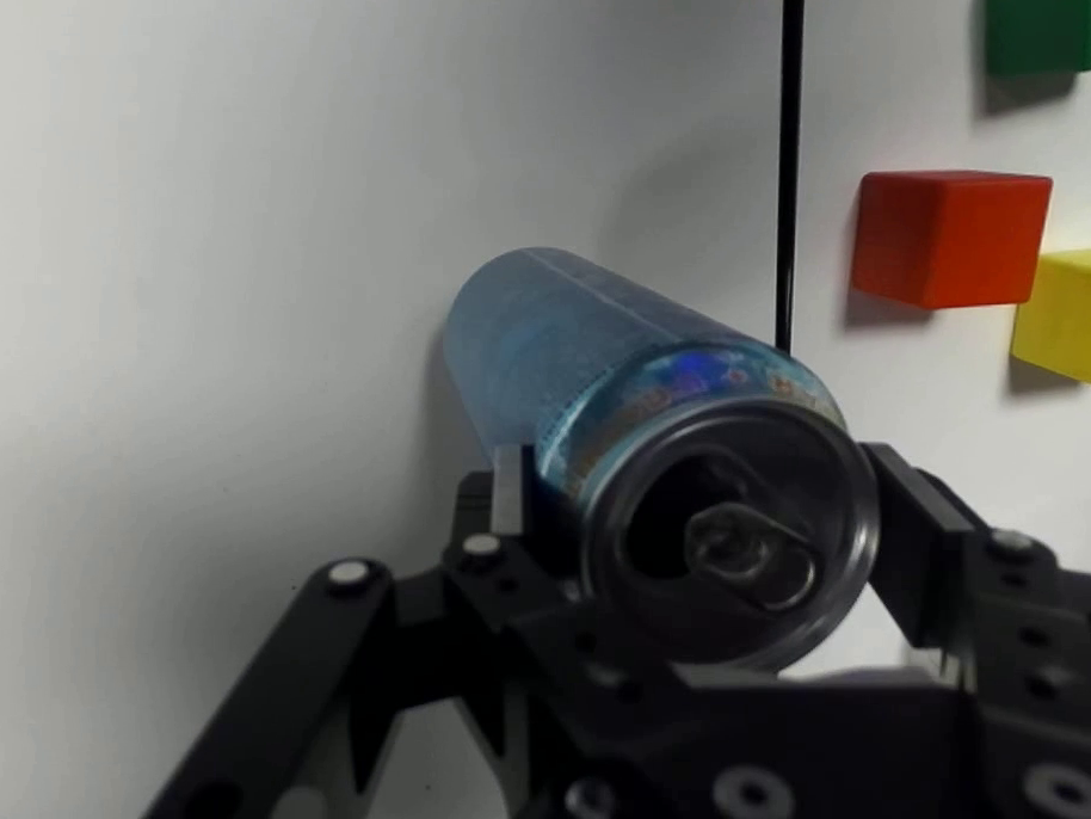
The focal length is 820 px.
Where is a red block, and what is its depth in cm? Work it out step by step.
Pixel: (949, 223)
Edges: (945, 307), (956, 171)
Span in the image = √((956 - 945)² + (307 - 171)²) = 136 px
Actual span ≈ 5.2 cm
Depth = focal length × actual span / span in the image = 820 × 5.2 / 136 = 31.4 cm
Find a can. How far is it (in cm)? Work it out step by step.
Pixel: (706, 474)
Edges: (580, 549), (742, 333)
Span in the image = √((742 - 580)² + (549 - 333)²) = 270 px
Actual span ≈ 4.9 cm
Depth = focal length × actual span / span in the image = 820 × 4.9 / 270 = 14.9 cm
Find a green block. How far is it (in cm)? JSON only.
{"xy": [1082, 14], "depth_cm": 29.9}
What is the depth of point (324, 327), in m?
0.313
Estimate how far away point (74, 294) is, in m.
0.289
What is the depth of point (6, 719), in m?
0.332
